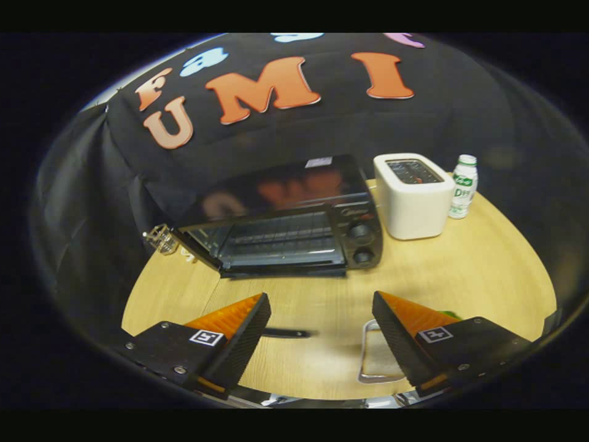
* **the table near [475, 270] distance from viewpoint:** 0.26 m.
* **distance between the table near [475, 270] and pixel [219, 334]:** 0.42 m.
* **range to pixel [260, 263]:** 0.42 m.
* **depth at pixel [438, 260]:** 0.31 m.
* **which farther pixel [409, 225] vs pixel [287, 351]:** Pixel [409, 225].
